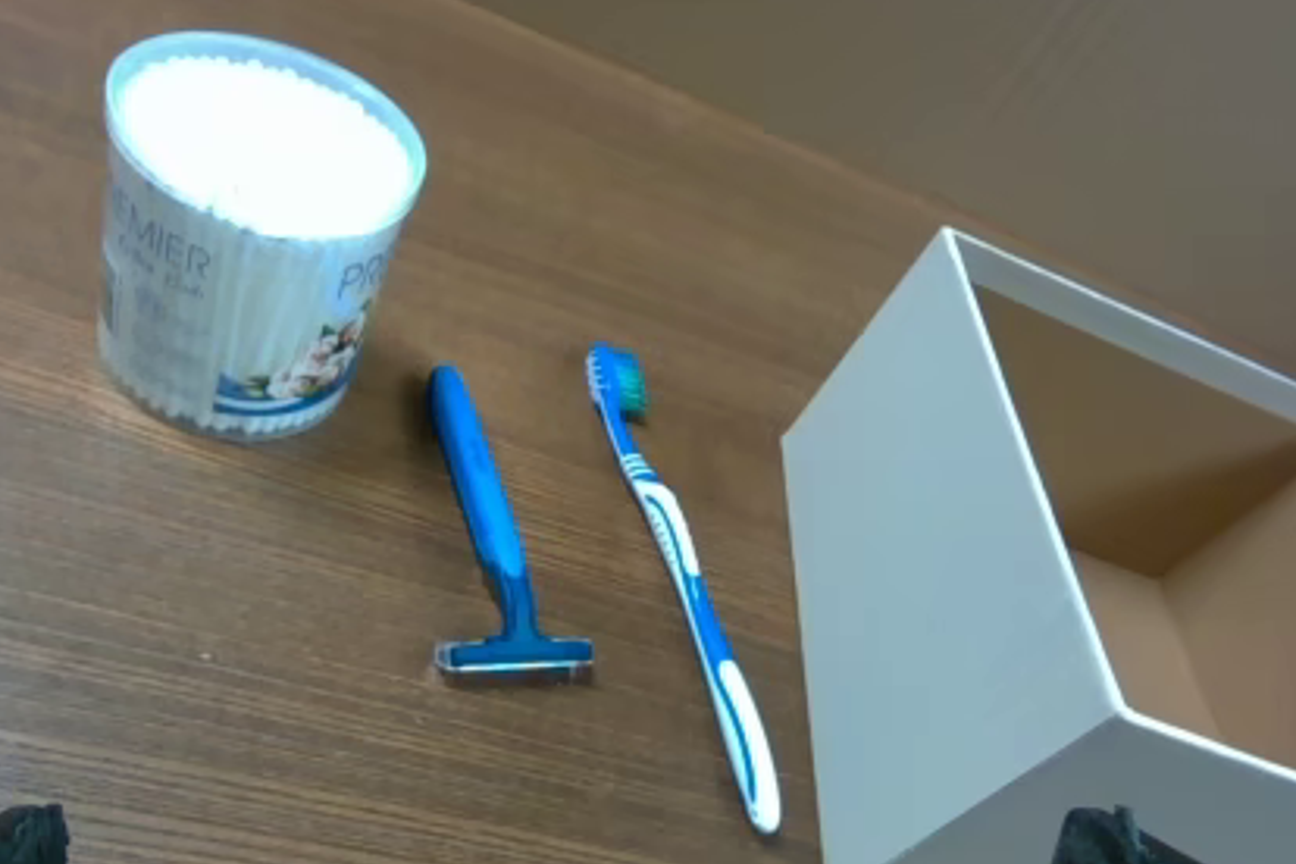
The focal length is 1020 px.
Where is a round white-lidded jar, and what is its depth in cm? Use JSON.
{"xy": [255, 233], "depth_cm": 23.7}
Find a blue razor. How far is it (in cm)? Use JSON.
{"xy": [489, 530], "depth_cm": 28.9}
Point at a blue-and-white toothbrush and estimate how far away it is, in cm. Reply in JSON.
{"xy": [684, 583], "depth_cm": 31.3}
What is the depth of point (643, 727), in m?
0.28
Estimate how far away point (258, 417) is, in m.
0.29
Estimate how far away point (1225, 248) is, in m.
0.63
